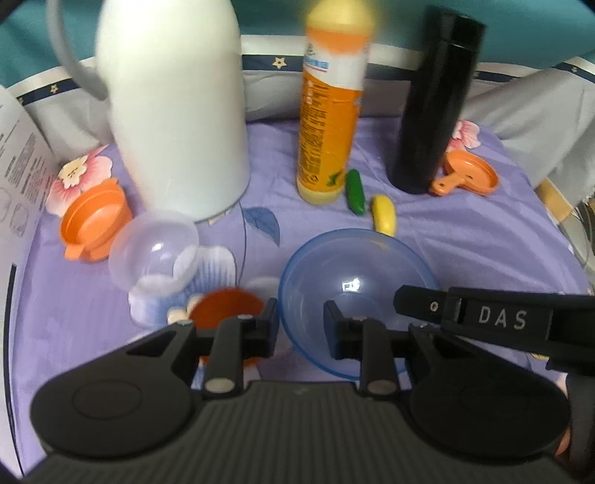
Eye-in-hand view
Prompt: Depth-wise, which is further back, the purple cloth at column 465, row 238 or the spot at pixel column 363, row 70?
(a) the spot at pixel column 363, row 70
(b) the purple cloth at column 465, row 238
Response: b

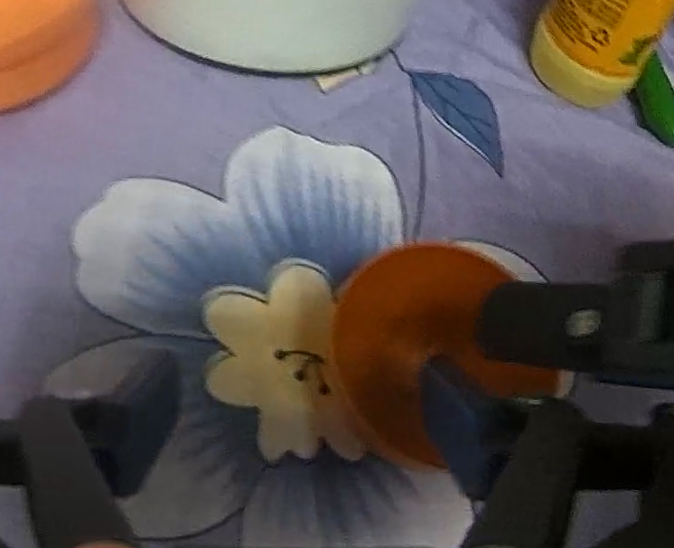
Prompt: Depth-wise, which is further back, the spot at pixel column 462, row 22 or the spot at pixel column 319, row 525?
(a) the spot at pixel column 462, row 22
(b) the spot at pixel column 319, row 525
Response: a

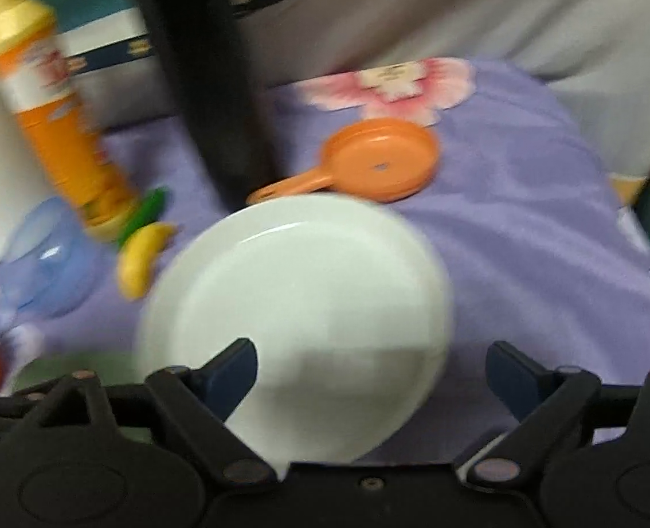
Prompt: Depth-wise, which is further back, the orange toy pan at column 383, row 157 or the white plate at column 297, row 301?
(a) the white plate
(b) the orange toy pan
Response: b

